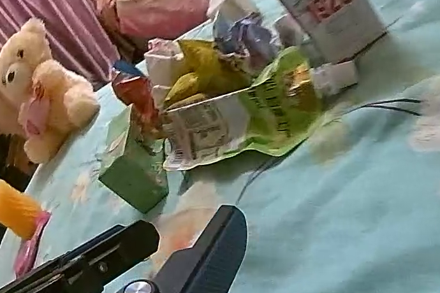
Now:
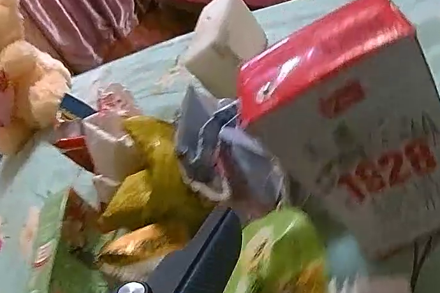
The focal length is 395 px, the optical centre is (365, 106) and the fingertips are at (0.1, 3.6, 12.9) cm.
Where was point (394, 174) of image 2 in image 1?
[333, 4]
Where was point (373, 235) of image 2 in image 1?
[331, 46]
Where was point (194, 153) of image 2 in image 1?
[226, 37]
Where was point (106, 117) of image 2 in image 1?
[159, 49]
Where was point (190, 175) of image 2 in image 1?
[224, 51]
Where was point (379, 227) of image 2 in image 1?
[333, 40]
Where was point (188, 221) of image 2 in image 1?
[224, 88]
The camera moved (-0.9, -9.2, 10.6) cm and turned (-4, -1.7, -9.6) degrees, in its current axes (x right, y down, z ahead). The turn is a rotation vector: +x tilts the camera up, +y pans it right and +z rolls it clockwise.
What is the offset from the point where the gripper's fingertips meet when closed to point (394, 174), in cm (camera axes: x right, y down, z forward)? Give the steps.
Same point in image 1: (333, 4)
Lens distortion: small
Corrected for the turn = (333, 4) rotated by (4, 1.7, 9.6) degrees = (364, -29)
Shift in y = -29 - 174 = -203 px
Pixels from centre = -29 - 106 = -135 px
Depth = (focal length × move down - pixels from centre × move ahead) / shift = (395 × (-9.2) - (-135) × 10.6) / (-203) = (-3634 - (-1431)) / (-203) = -2203 / (-203) = 10.9 cm
Right of the camera = (x - centre x) × depth / focal length = (394 - 365) × 10.9 / 395 = 0.8 cm
Down from the camera = (y - centre y) × depth / focal length = (174 - 106) × 10.9 / 395 = 1.9 cm
From the fingertips = (right, down, depth) - fingertips = (0.8, 1.9, 10.9) - (0.1, 3.6, 12.9) = (0.7, -1.7, -2.0) cm
Between the fingers? no
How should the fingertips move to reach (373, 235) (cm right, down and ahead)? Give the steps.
Same point in image 1: (331, 46)
Lens distortion: small
Corrected for the turn = (331, 46) rotated by (4, 1.7, 9.6) degrees = (355, 14)
Shift in y = 14 - 235 = -221 px
Pixels from centre = 14 - 106 = -92 px
Depth = (focal length × move down - pixels from centre × move ahead) / shift = (395 × (-9.2) - (-92) × 10.6) / (-221) = (-3634 - (-975.2)) / (-221) = -2658.8 / (-221) = 12.0 cm
Right of the camera ≈ 0.2 cm
Down from the camera ≈ 4.1 cm
From the fingertips = (right, down, depth) - fingertips = (0.2, 4.1, 12.0) - (0.1, 3.6, 12.9) = (0.1, 0.5, -0.9) cm
Between the fingers? yes
